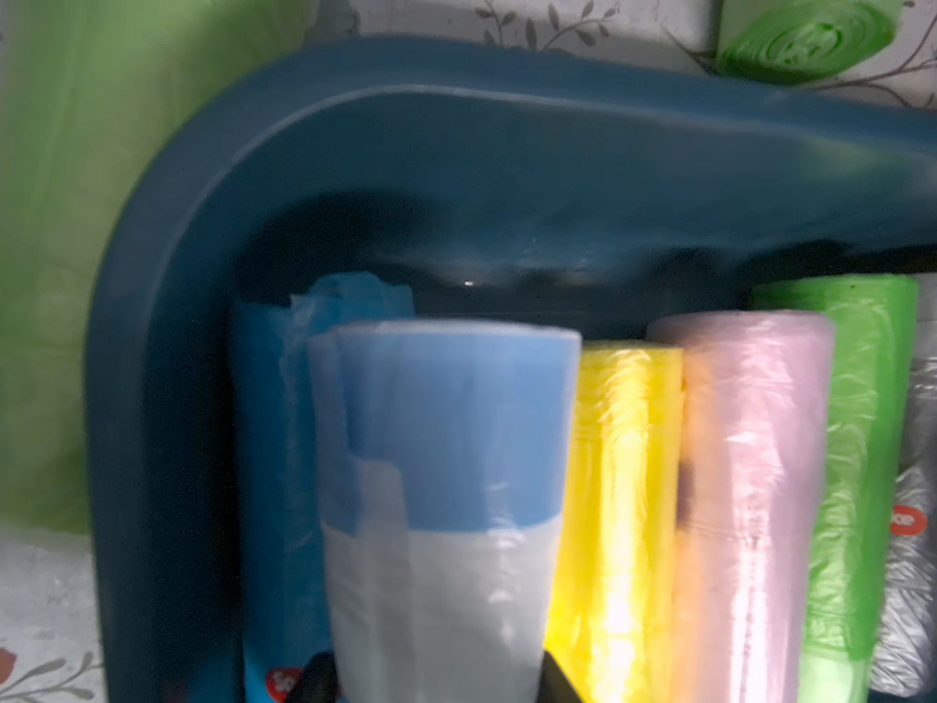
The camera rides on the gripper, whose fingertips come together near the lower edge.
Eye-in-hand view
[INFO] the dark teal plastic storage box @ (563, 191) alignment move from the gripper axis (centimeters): right by 3.2 and up by 8.2
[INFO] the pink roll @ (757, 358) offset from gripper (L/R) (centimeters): right by 8.9
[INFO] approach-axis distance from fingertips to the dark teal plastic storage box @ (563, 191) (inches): 2.3
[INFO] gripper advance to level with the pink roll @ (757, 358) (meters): 0.056
